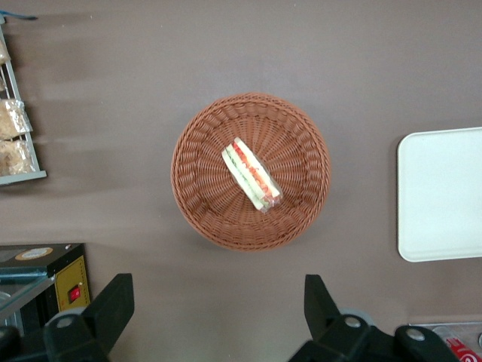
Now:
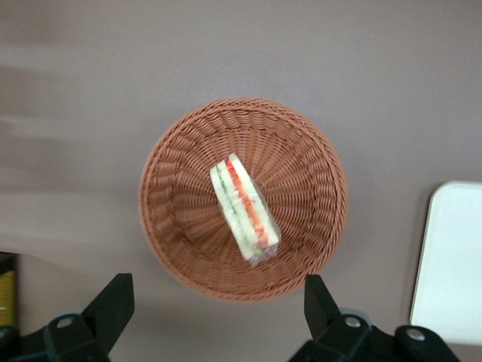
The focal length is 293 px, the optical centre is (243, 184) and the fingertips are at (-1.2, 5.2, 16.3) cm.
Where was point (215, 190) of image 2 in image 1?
[228, 166]
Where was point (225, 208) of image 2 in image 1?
[237, 177]
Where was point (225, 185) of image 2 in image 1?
[235, 162]
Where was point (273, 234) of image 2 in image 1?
[275, 189]
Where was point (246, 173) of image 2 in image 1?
[249, 150]
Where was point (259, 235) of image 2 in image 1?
[265, 191]
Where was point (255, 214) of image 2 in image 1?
[260, 177]
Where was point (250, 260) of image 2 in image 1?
[261, 210]
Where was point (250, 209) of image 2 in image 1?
[256, 174]
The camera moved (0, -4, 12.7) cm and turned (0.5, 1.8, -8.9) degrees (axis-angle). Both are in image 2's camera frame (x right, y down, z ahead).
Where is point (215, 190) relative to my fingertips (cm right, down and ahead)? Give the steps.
In image 1: (228, 166)
Lens distortion: small
Without the rotation = (228, 166) rotated by (-0.5, -1.8, 8.9) degrees = (222, 166)
Parallax in y = 166 - 190 = -24 px
Pixels from centre = 166 - 184 = -18 px
Depth = (focal length * move down - pixels from centre * move ahead) / parallax = (293 * (-4) - (-18) * 12.7) / (-24) = (-1172 - (-228.6)) / (-24) = -943.4 / (-24) = 39.3 cm
Right of the camera = (x - centre x) * depth / focal length = (215 - 243) * 39.3 / 293 = -3.8 cm
Down from the camera = (y - centre y) * depth / focal length = (190 - 184) * 39.3 / 293 = 0.8 cm
Offset = (right, down, depth) - fingertips = (-3.8, 0.8, 39.3) - (-1.2, 5.2, 16.3) = (-2.6, -4.4, 23.0) cm
Is that point where the fingertips would close? no
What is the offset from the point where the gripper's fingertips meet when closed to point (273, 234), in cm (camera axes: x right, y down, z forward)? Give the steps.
In image 1: (275, 189)
Lens distortion: small
Without the rotation = (275, 189) rotated by (-0.5, -1.8, 8.9) degrees = (264, 196)
Parallax in y = 196 - 234 = -38 px
Pixels from centre = 196 - 184 = 12 px
Depth = (focal length * move down - pixels from centre * move ahead) / parallax = (293 * (-4) - 12 * 12.7) / (-38) = (-1172 - 152.4) / (-38) = -1324.4 / (-38) = 34.9 cm
Right of the camera = (x - centre x) * depth / focal length = (273 - 243) * 34.9 / 293 = 3.6 cm
Down from the camera = (y - centre y) * depth / focal length = (234 - 184) * 34.9 / 293 = 6.0 cm
Offset = (right, down, depth) - fingertips = (3.6, 6.0, 34.9) - (-1.2, 5.2, 16.3) = (4.8, 0.8, 18.6) cm
Is that point where the fingertips would close? no
